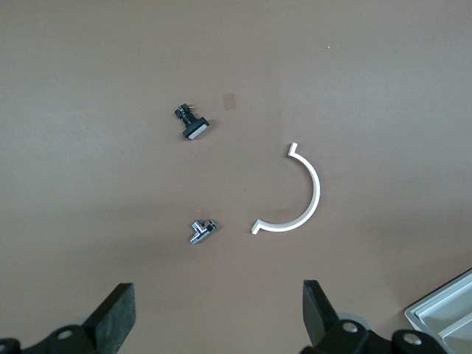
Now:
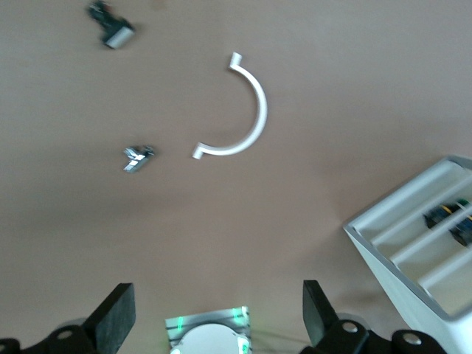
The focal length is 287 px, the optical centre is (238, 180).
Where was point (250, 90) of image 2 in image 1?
[305, 173]
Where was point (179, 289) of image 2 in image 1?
out of view
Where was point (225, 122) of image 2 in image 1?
[281, 201]
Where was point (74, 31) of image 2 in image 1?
[162, 126]
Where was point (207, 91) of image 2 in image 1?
[266, 173]
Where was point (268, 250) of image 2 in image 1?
hidden
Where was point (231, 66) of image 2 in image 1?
[290, 153]
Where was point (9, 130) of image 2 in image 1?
[101, 203]
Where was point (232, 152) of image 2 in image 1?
[287, 229]
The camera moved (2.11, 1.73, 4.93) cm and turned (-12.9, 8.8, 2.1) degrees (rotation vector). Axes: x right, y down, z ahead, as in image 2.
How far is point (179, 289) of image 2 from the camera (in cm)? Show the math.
In image 1: out of view, so can't triangulate
Depth ≈ 63.2 cm
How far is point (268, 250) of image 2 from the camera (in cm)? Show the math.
In image 1: hidden, so can't triangulate
Depth ≈ 63.0 cm
